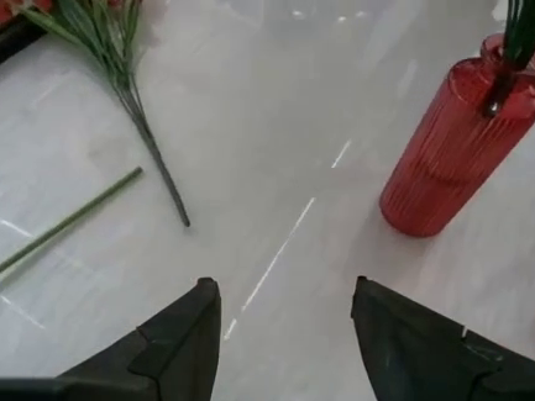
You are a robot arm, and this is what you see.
If the left half of the photo were blacked out, could you still see the vase? -> yes
If this photo were rotated 90 degrees clockwise, would the vase end up nearer the top or bottom? -> bottom
